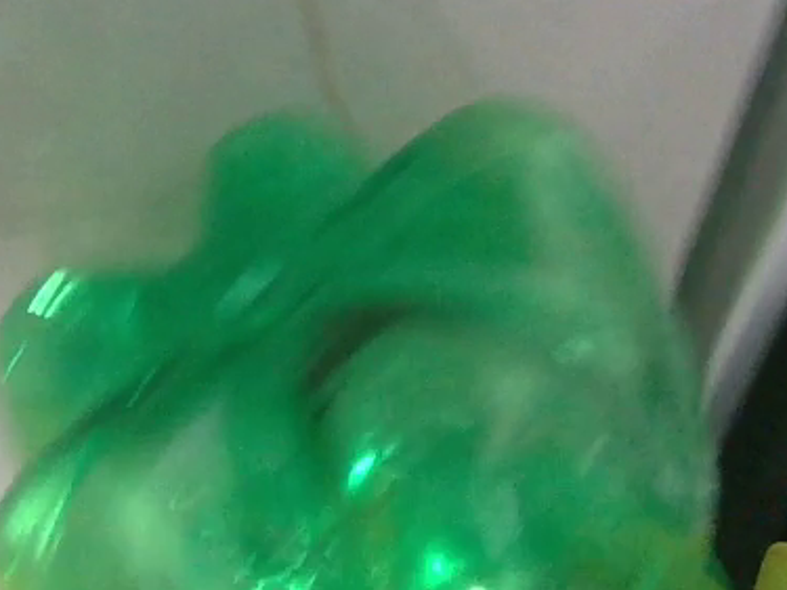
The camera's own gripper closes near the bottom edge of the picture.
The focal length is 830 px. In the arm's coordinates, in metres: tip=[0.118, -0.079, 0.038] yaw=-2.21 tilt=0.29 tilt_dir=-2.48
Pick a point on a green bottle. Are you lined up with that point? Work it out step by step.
Green bottle: pixel (351, 521)
Going straight down, the gripper lands at: (347, 584)
Gap right in the image ≈ 0.001 m
Gap up in the image ≈ 0.009 m
Image right, in the arm's axes = (cos(yaw), sin(yaw)) = (cos(-2.21), sin(-2.21)) = (-0.597, -0.803)
Image up, in the arm's axes = (-sin(yaw), cos(yaw)) = (0.803, -0.597)
Move = gap right × image right + gap up × image up = 0.001 × (-0.597, -0.803) + 0.009 × (0.803, -0.597) = (0.007, -0.006) m
Target = tip + move = (0.118, -0.079) + (0.007, -0.006) = (0.125, -0.085) m
Length of the move = √(0.007² + (-0.006)²) = 0.009 m
Lined up (within 0.02 m)? 0.009 < 0.02, so yes
